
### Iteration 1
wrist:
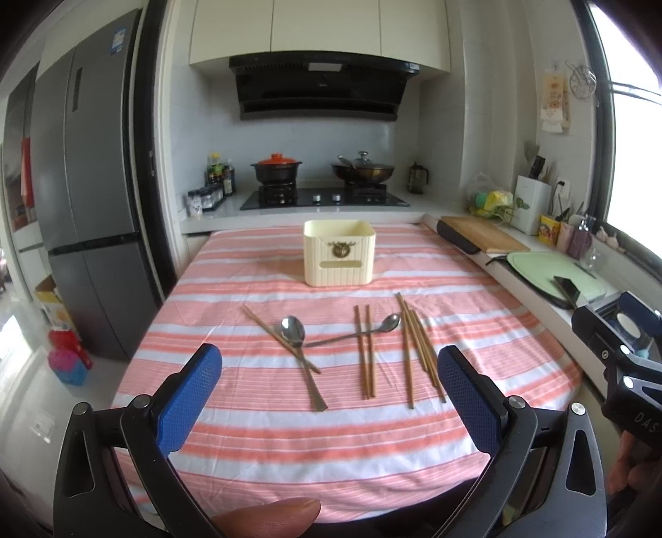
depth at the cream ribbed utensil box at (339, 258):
57.0 centimeters.
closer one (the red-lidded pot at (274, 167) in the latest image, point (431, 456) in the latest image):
Point (431, 456) in the latest image.

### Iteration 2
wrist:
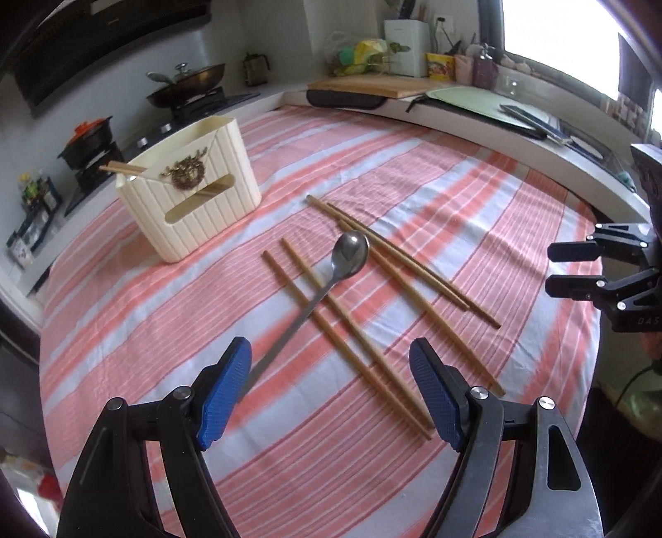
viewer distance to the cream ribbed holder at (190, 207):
26.1 centimeters.
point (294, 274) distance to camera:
24.6 centimeters.
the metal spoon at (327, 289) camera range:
22.3 centimeters.

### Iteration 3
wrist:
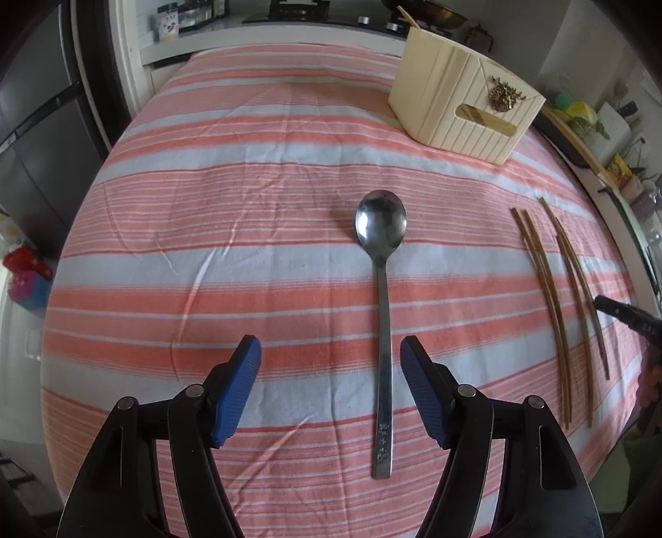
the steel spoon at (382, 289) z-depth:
15.6 centimeters.
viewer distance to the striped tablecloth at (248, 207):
17.0 centimeters.
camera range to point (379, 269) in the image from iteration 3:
16.3 centimeters.

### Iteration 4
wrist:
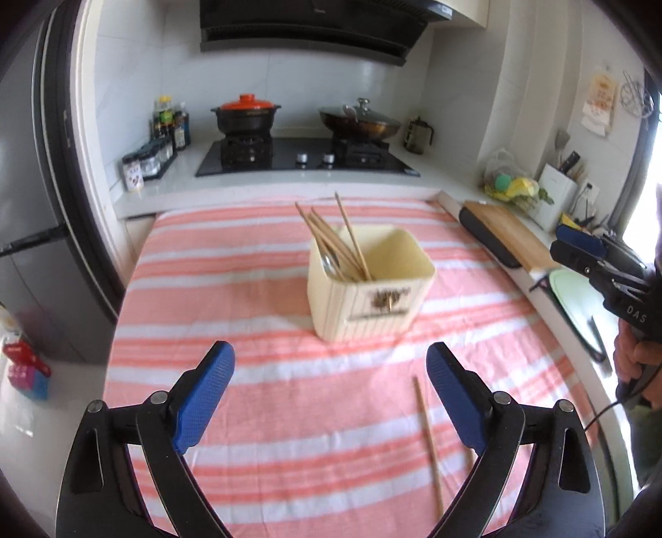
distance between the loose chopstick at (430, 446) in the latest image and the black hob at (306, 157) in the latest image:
85.0 centimeters.
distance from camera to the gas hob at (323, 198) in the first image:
117.1 centimeters.

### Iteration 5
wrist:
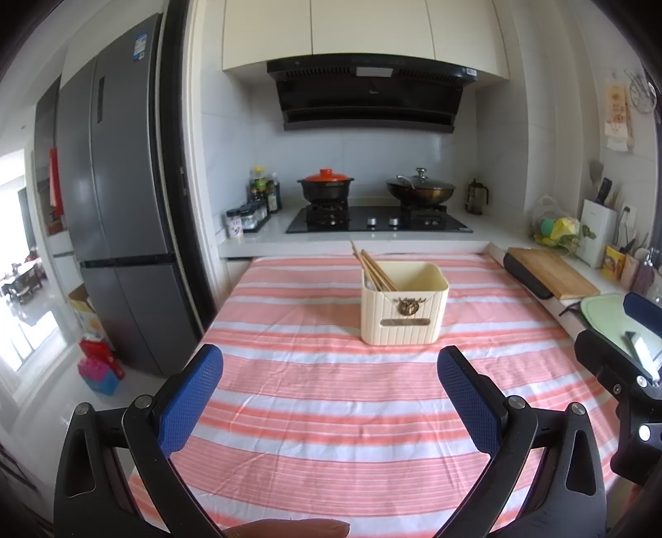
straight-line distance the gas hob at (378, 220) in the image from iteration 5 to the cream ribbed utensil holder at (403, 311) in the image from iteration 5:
68.2 centimeters.
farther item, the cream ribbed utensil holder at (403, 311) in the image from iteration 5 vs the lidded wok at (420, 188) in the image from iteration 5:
The lidded wok.
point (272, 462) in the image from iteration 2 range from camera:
14.0 centimeters.
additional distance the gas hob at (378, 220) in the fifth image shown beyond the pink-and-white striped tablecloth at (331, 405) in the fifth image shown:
69.0 centimeters.
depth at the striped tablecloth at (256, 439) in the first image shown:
26.7 centimeters.
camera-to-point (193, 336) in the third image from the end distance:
12.5 centimeters.
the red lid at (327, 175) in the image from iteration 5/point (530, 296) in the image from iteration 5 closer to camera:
Point (530, 296) in the image from iteration 5.
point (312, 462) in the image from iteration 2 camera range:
13.8 centimeters.
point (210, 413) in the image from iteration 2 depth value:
6.5 centimeters.
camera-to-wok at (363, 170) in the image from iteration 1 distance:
108.2 centimeters.
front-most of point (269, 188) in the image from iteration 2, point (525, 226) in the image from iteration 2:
Point (525, 226) in the image from iteration 2.
